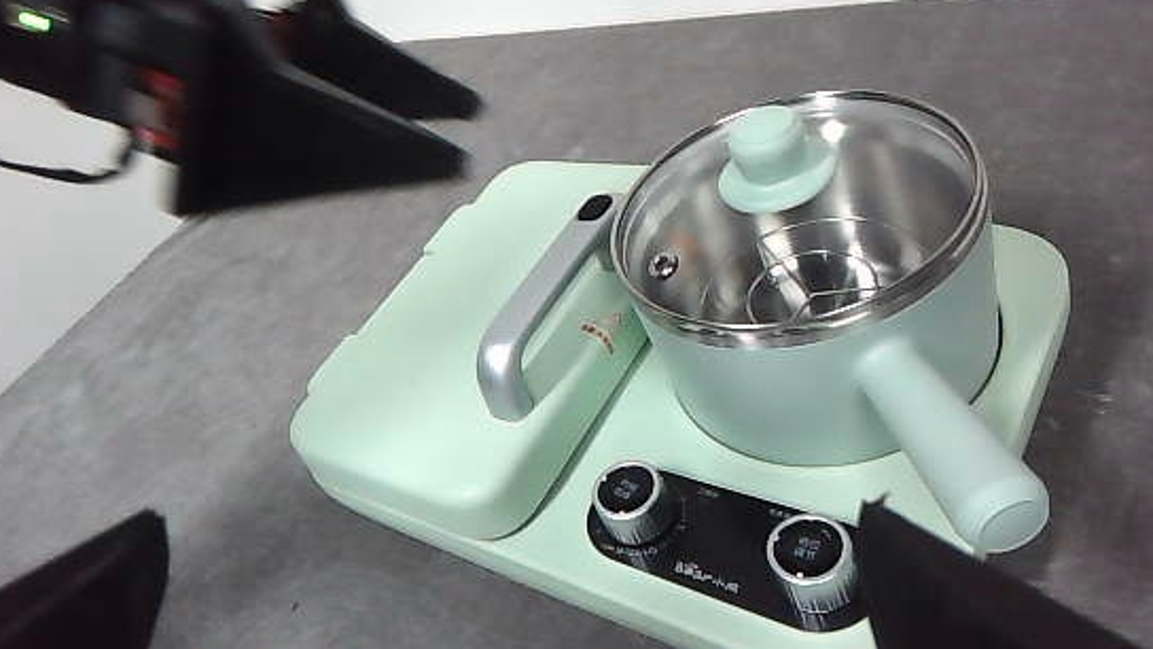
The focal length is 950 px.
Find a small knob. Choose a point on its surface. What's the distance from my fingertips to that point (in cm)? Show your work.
Where the fingertips would meet: at (518, 538), depth ≈ 12.3 cm
Small knob: at (632, 503), depth ≈ 42.8 cm
Forward = object depth - fingertip depth = 42.8 - 12.3 = 30.5 cm
Right of the fingertips ≈ 5.3 cm
Down from the fingertips ≈ 5.8 cm
Distance = √(forward² + right² + down²) = √(30.5² + 5.3² + 5.8²) = 31.5 cm
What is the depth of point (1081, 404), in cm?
45.2
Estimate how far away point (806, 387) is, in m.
0.385
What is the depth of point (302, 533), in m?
0.600
